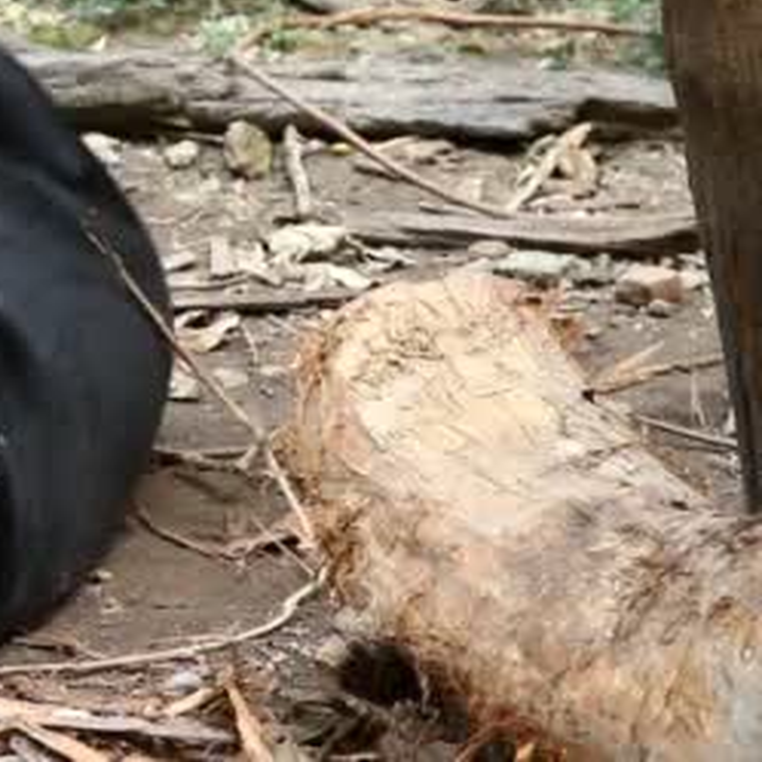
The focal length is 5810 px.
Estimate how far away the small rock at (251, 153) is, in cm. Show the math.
Edges: (248, 121), (248, 179)
True size ~ 15.8 cm
Size in the image = 179 - 121 = 58 px
Distance = focal length * true size / size in the image = 5810 * 15.8 / 58 = 1582.7 cm
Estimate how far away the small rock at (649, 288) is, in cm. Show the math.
Edges: (613, 285), (685, 285)
True size ~ 17.7 cm
Size in the image = 685 - 613 = 72 px
Distance = focal length * true size / size in the image = 5810 * 17.7 / 72 = 1428.3 cm
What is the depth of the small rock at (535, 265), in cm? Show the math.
Edges: (495, 261), (571, 271)
True size ~ 19.6 cm
Size in the image = sqrt((571 - 495)**2 + (271 - 261)**2) = 77 px
Distance = focal length * true size / size in the image = 5810 * 19.6 / 77 = 1478.9 cm
